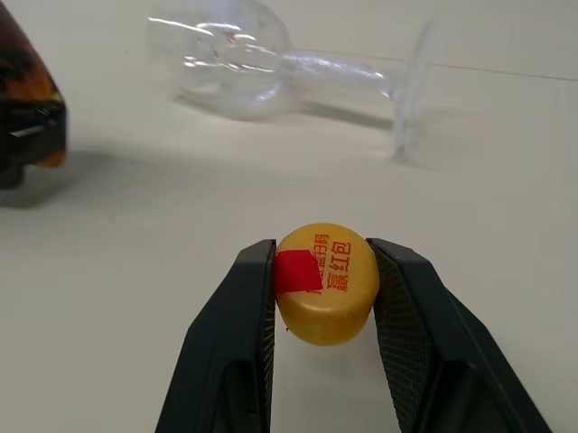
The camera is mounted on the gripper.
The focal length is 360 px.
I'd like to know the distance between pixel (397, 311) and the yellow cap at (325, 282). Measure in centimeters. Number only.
1.7
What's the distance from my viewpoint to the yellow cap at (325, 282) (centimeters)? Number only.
8.3
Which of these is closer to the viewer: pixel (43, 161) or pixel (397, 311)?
pixel (397, 311)
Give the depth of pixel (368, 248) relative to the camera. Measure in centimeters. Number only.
9.0
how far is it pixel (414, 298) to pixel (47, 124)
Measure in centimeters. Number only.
19.2
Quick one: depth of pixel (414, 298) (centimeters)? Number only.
6.8
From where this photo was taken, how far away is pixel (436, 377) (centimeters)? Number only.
6.0
